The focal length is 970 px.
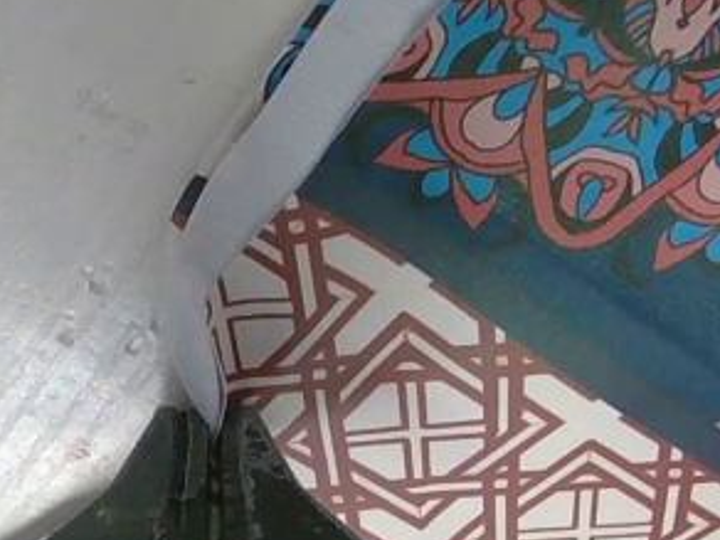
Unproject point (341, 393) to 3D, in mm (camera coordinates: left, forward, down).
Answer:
(3, 146, 19)

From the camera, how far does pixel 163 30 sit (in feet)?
0.37

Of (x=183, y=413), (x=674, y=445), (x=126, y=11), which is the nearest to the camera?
(x=126, y=11)

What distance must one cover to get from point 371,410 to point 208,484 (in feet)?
0.14

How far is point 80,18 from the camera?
0.11 meters

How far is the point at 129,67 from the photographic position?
0.380 ft

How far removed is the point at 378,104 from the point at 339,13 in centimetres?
1.3

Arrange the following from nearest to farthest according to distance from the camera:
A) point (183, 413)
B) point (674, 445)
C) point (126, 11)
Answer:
point (126, 11) < point (183, 413) < point (674, 445)

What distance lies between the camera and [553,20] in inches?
4.66

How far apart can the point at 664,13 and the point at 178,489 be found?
78 millimetres

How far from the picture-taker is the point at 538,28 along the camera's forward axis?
0.389 ft

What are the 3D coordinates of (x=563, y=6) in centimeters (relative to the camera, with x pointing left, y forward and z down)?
(-2.3, 11.7, -3.0)

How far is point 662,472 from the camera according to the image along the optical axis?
0.16m

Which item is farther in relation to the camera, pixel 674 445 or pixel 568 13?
pixel 674 445

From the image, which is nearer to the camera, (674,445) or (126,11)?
(126,11)

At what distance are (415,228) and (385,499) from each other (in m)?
0.05

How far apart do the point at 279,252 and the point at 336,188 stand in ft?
0.04

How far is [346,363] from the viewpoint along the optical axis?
0.14 metres

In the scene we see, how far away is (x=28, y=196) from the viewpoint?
4.88 inches

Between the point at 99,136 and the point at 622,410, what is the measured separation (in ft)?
0.29

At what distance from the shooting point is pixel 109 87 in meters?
0.12

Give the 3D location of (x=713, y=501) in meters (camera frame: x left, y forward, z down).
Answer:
(-0.056, 0.164, 0.038)
